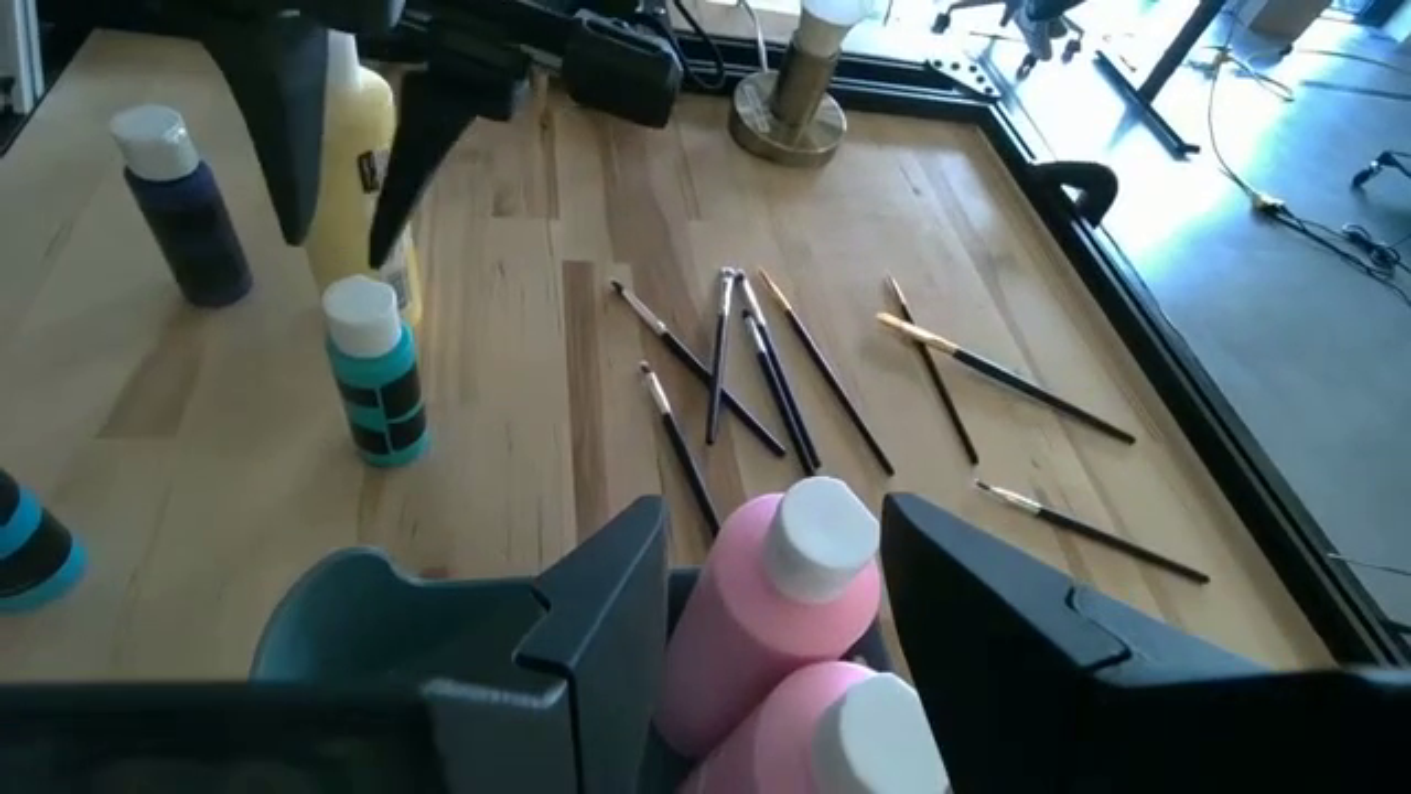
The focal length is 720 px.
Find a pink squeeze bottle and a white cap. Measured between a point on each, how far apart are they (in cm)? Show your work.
Pink squeeze bottle: at (781, 605), depth ≈ 18.9 cm
White cap: at (821, 541), depth ≈ 17.7 cm
Difference across the image ≈ 2.1 cm
Depth difference = 18.9 − 17.7 = 1.2 cm
Total distance = √(difference across the image² + depth difference²) = √(2.1² + 1.2²) = 2.4 cm
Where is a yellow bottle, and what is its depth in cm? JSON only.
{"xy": [360, 106], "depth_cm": 29.2}
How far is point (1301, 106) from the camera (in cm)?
321.2
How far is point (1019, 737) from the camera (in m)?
0.068
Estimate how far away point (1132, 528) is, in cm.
42.0
